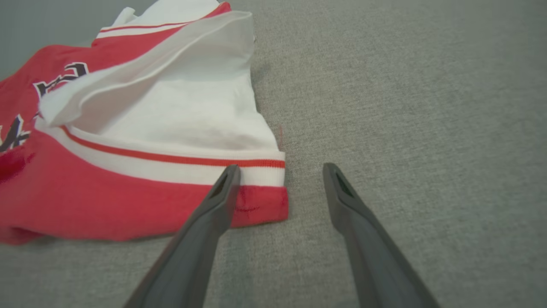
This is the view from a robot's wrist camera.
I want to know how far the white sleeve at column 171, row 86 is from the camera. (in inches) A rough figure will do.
About 5 in from the camera.
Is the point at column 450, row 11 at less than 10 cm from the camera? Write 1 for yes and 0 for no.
0
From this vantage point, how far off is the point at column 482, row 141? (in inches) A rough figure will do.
Somewhere near 4 in.
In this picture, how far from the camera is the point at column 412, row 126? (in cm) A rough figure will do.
Somewhere near 12 cm.
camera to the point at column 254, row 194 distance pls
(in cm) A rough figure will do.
The depth is 10 cm.
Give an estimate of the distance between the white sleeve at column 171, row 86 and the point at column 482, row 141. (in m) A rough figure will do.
Best guess: 0.18 m.
